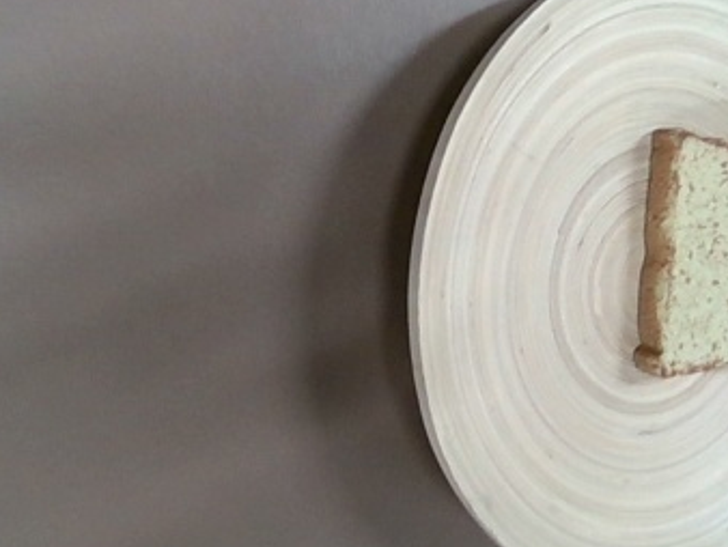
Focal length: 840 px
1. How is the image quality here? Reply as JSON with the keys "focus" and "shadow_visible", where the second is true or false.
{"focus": "slightly soft", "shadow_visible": true}
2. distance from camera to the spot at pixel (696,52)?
~386 millimetres
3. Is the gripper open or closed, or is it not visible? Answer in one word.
Invisible
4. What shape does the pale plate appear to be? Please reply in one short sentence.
The plate looks round, though part of it is cut off by the edge of the photo.
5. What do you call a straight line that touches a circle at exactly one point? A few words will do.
A tangent line
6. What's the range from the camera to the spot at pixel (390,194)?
~360 millimetres
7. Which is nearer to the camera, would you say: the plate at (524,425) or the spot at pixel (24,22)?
The spot at pixel (24,22)
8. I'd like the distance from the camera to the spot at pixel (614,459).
~396 millimetres
